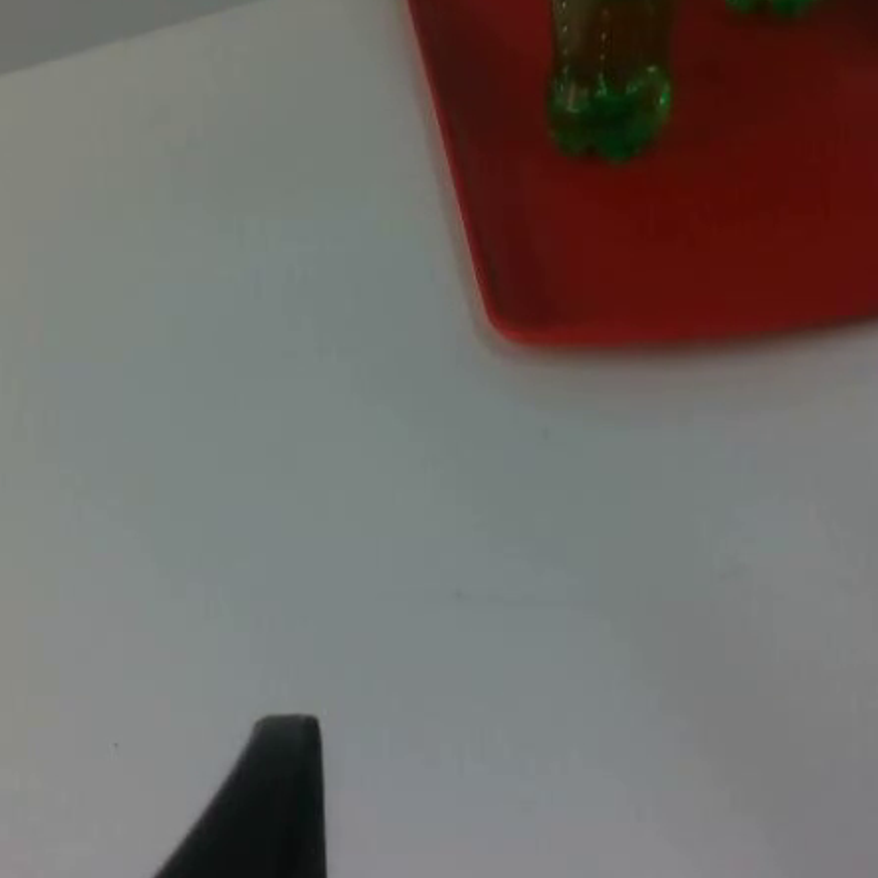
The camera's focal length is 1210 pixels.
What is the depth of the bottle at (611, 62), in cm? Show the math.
True size: about 5.3 cm
Edge pixels: (556, 62), (667, 63)
Size in the image = sqrt((667 - 556)^2 + (63 - 62)^2) = 111 px
Depth = focal length * true size / size in the image = 1210 * 5.3 / 111 = 57.8 cm
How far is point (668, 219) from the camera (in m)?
0.578
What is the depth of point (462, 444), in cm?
51.4
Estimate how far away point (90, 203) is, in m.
0.647
